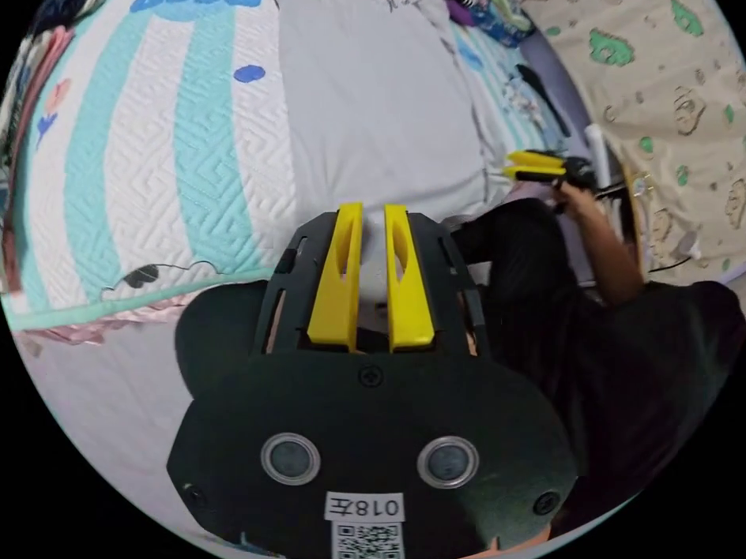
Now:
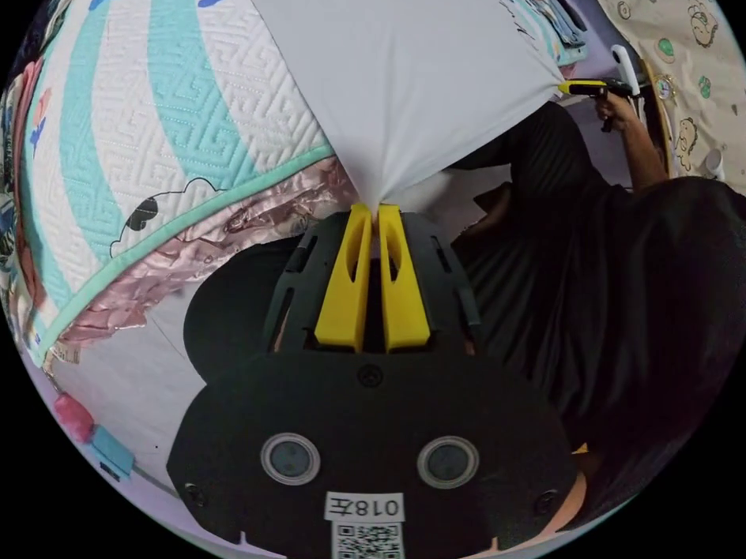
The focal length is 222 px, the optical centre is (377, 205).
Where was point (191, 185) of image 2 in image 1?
[196, 266]
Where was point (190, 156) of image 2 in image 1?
[200, 239]
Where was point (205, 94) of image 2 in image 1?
[227, 183]
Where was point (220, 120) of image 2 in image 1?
[237, 213]
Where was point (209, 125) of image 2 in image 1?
[224, 215]
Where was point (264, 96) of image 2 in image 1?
[281, 201]
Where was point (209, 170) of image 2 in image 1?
[216, 256]
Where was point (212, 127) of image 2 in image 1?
[228, 218]
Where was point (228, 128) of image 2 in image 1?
[243, 223]
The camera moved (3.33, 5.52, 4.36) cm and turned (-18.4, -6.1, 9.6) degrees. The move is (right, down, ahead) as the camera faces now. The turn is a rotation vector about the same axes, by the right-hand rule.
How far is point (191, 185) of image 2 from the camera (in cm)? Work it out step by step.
Match in image 1: (196, 266)
Lens distortion: too large to triangulate
Depth by eye ~ 20.7 cm
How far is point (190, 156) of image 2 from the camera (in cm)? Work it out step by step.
Match in image 1: (200, 239)
Lens distortion: too large to triangulate
Depth by eye ~ 19.6 cm
